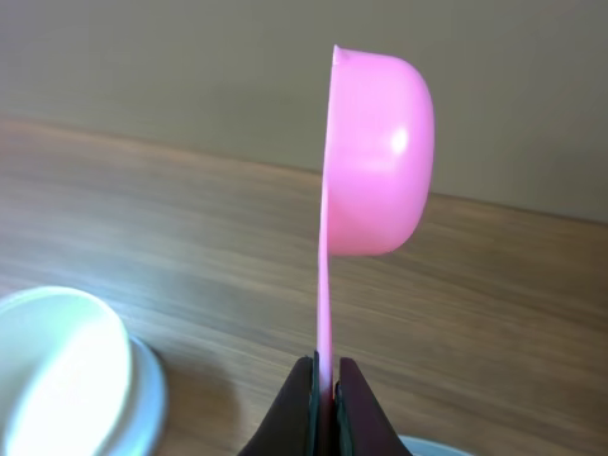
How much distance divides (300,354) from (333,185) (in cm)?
33.8

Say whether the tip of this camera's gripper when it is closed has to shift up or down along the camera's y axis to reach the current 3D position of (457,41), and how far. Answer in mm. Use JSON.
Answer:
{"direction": "up", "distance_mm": 191}

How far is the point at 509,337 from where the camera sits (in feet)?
1.301

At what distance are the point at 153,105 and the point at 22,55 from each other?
0.173m

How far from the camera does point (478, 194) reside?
1.582ft

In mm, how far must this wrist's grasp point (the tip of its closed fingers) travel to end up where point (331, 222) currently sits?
40

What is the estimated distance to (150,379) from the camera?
15.09 inches

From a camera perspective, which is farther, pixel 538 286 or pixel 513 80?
pixel 538 286

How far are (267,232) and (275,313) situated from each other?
10.4cm

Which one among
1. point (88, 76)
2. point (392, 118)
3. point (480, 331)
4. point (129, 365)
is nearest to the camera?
point (392, 118)

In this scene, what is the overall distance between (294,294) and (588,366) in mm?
297

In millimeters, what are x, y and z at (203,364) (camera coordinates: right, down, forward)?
(-101, 137, 420)

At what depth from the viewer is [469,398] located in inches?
14.65

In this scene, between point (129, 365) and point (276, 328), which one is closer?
point (129, 365)

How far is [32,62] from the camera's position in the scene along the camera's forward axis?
0.537m

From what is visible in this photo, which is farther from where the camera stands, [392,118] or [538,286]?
[538,286]

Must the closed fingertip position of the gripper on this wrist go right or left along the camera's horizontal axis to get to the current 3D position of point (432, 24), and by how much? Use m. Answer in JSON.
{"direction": "right", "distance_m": 0.101}

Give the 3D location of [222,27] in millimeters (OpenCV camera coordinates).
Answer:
(-78, -194, 401)

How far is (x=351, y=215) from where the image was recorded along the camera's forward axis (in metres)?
0.109

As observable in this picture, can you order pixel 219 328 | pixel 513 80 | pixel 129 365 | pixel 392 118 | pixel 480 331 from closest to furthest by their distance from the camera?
pixel 392 118 → pixel 129 365 → pixel 513 80 → pixel 480 331 → pixel 219 328

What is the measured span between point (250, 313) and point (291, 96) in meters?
0.239

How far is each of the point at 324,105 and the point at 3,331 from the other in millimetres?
369

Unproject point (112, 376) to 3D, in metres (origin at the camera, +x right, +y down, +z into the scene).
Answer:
(-0.171, 0.133, 0.375)

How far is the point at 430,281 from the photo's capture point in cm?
43.9

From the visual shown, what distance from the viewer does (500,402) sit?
36.7cm

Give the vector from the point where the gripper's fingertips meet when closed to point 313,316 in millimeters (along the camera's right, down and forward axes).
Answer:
(5, 58, 339)

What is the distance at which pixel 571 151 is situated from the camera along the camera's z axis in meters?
0.388
